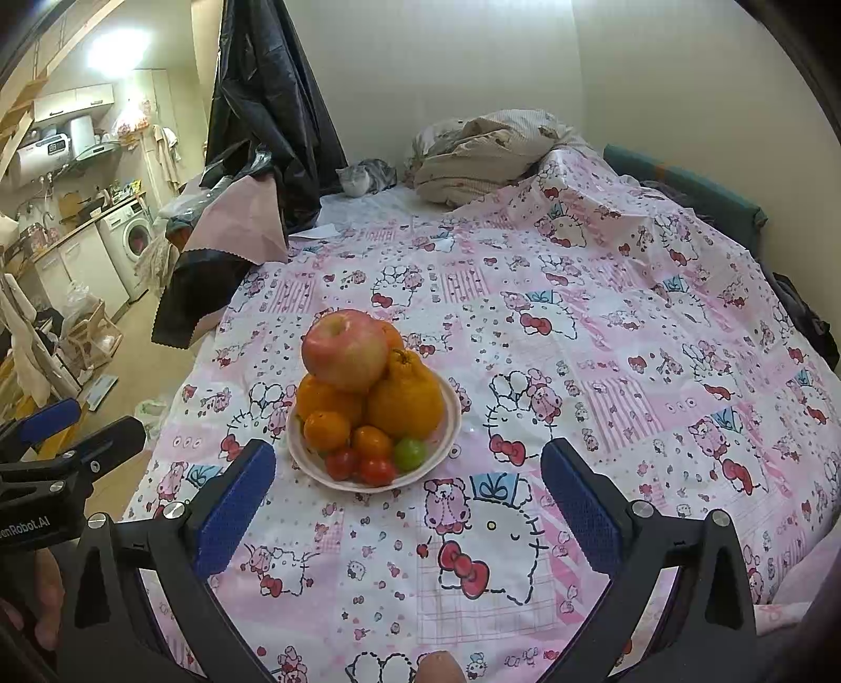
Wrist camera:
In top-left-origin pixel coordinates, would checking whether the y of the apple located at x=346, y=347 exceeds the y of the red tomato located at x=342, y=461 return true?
no
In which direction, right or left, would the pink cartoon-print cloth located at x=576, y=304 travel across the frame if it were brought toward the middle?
left
